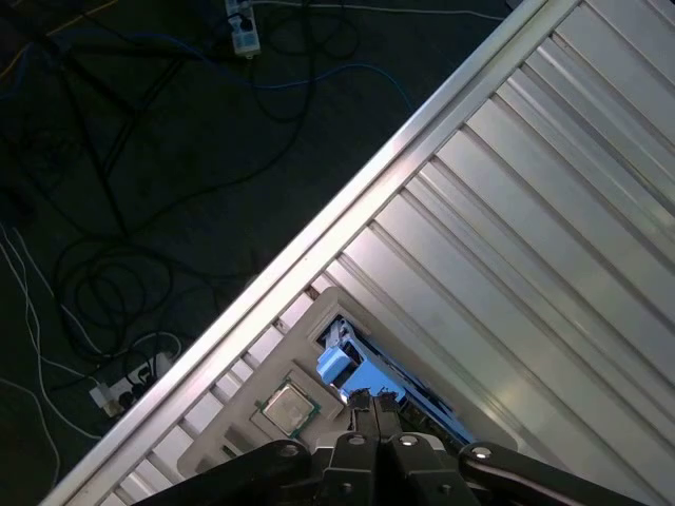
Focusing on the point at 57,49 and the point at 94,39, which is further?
the point at 94,39

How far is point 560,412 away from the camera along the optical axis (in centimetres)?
36.4

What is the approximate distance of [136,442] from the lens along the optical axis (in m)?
0.357

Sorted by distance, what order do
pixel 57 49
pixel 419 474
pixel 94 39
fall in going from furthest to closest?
pixel 94 39 > pixel 57 49 > pixel 419 474

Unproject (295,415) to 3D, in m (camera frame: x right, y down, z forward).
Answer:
(-0.034, 0.129, 0.341)

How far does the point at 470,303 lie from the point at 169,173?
1.030m

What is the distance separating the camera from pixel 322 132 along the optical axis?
117.6cm

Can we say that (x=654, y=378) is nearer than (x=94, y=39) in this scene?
Yes

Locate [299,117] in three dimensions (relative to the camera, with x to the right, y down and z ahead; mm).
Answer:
(-108, -397, 1177)

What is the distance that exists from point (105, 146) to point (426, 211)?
111.3 centimetres

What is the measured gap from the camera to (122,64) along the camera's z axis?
1.166 m

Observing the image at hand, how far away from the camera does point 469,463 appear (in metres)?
0.106

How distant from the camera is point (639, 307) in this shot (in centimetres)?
36.7

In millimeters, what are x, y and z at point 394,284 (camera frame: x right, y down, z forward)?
(50, 23, 364)

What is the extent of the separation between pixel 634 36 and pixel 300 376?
42.4 centimetres

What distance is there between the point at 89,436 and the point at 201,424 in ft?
3.434

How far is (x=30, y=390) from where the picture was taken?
3.809ft

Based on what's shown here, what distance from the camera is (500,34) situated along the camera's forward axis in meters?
0.370

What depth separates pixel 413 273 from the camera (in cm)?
36.4

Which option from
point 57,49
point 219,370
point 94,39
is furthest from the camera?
point 94,39

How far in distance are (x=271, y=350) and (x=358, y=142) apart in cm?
91.8

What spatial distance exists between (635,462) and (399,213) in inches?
11.92

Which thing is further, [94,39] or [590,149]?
[94,39]
